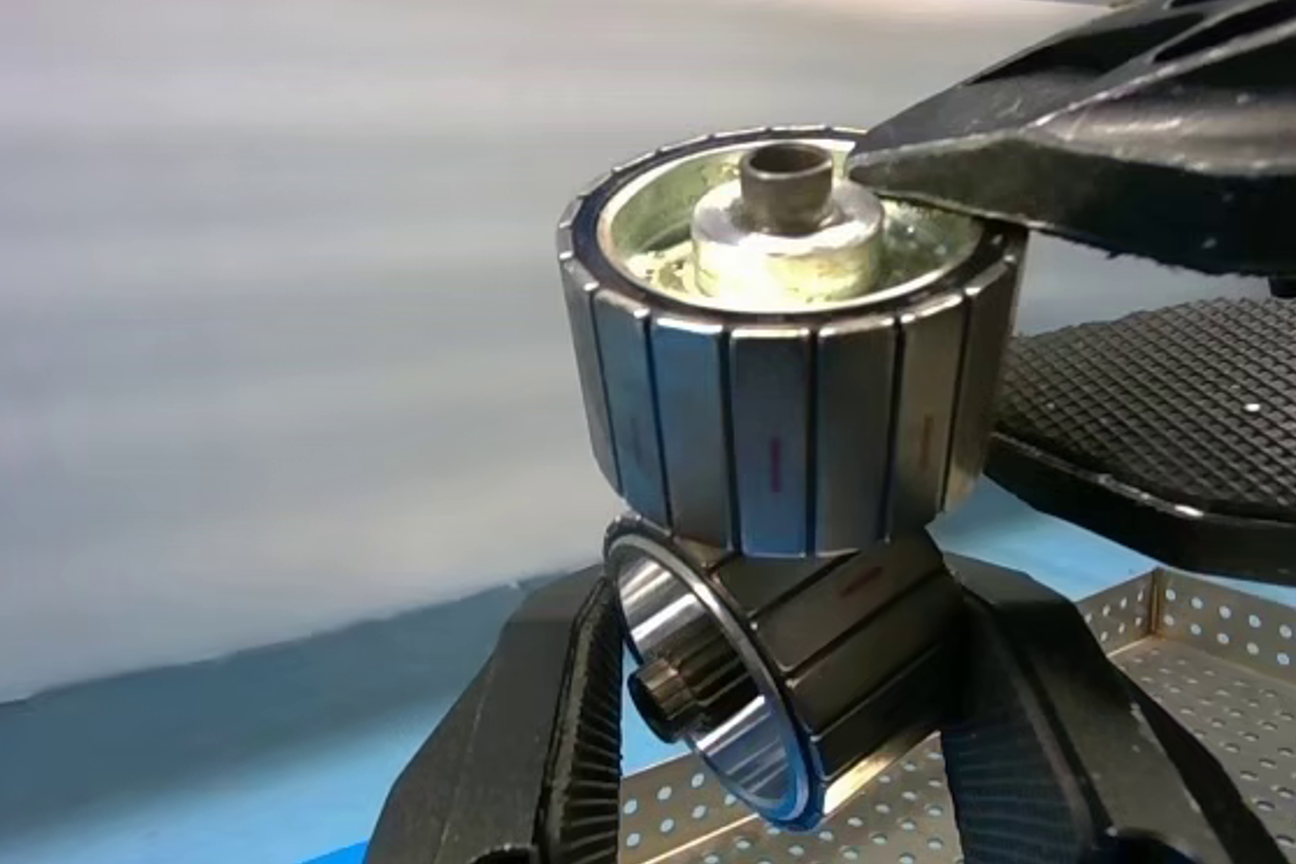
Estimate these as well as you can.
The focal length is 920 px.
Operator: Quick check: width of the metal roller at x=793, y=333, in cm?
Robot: That'd be about 3.5 cm.
